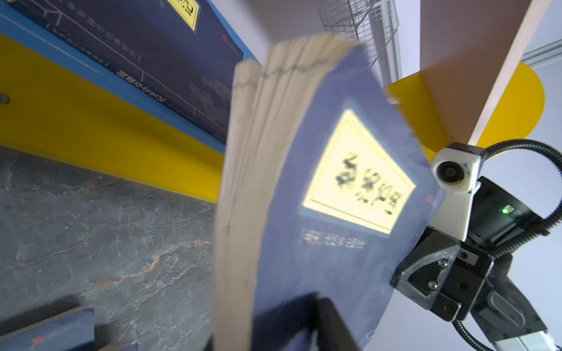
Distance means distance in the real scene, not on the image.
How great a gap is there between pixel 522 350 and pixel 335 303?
1.099ft

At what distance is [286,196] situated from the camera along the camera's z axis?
6.1cm

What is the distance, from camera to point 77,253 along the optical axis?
0.228m

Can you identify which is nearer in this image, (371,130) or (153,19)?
(371,130)

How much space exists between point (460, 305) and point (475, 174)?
110mm

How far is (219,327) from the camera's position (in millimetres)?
60

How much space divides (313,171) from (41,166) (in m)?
0.289

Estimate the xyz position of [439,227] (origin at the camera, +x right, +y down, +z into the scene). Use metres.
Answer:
(0.146, 0.045, 0.219)

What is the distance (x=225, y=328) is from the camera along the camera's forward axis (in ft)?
0.196

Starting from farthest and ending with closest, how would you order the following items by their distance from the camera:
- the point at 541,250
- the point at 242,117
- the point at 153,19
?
the point at 541,250, the point at 153,19, the point at 242,117

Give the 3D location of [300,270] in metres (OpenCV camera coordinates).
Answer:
(0.006, 0.029, 0.074)

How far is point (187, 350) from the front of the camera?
0.301 metres

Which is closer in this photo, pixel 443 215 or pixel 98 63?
pixel 98 63

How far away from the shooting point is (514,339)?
27.2 centimetres

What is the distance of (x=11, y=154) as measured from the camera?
8.10 inches

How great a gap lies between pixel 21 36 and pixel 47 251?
0.581ft

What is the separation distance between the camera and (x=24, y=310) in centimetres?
18.6

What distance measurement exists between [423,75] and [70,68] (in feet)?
1.772

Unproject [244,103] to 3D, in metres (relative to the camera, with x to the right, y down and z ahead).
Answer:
(-0.009, -0.017, 0.060)

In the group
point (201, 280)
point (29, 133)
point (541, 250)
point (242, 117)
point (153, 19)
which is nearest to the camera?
point (242, 117)

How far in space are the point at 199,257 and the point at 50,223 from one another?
18.9 cm

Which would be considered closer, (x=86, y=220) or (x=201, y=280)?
(x=86, y=220)

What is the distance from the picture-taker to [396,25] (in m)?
0.552
